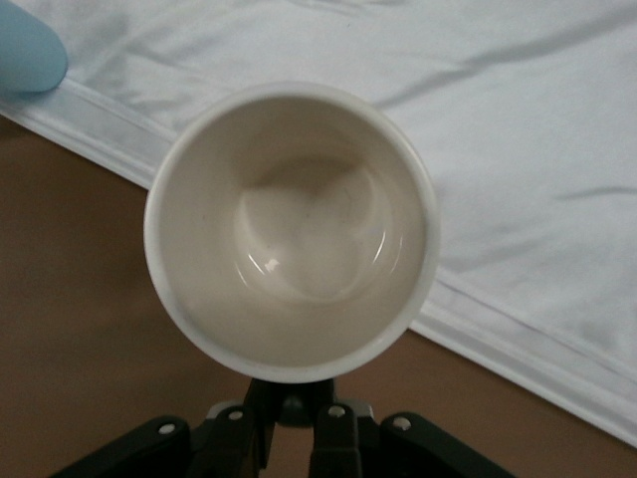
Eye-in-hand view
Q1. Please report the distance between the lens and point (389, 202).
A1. 15.8 cm

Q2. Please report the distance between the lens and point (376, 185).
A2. 15.9 cm

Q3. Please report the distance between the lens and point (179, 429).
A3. 10.8 cm

